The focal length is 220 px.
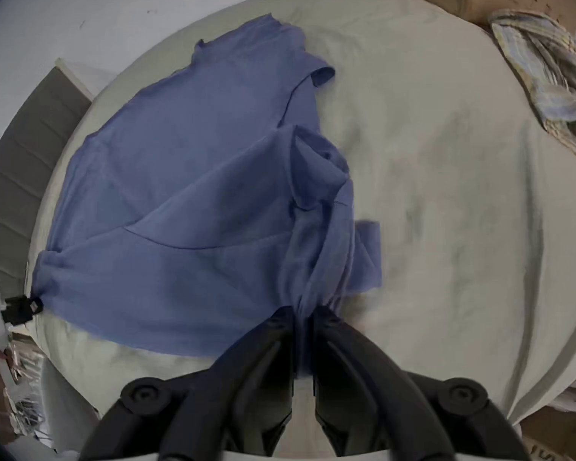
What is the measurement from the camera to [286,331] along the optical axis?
0.281ft

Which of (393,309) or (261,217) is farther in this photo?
(261,217)

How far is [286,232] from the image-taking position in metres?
0.138

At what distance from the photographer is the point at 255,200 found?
14.5cm

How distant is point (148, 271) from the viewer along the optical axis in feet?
0.510

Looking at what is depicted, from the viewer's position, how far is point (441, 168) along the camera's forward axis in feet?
0.383

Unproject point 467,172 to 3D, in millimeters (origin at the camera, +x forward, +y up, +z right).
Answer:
(110, 39, 124)

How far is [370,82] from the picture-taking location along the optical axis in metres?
0.159

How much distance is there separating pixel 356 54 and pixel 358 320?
262 millimetres

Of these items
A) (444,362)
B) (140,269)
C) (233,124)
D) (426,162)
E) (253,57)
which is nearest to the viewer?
(444,362)

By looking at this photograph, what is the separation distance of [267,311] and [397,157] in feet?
0.432

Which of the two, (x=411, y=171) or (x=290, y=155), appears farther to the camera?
(x=290, y=155)

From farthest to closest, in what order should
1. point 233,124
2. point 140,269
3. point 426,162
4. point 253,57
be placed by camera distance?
point 253,57 → point 233,124 → point 140,269 → point 426,162

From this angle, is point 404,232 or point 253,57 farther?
point 253,57

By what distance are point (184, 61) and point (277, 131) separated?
0.374 m

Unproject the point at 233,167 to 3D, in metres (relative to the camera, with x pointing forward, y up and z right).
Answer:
(0.149, 0.045, -0.040)

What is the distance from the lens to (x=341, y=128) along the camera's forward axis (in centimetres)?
14.7

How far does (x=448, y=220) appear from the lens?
0.106m

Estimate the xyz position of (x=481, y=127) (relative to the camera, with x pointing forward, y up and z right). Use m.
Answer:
(0.116, 0.086, 0.161)

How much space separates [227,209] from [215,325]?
8.0 cm

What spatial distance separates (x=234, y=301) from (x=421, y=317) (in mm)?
113

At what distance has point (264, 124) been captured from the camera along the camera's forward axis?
16.9 cm

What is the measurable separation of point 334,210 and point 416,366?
102 mm
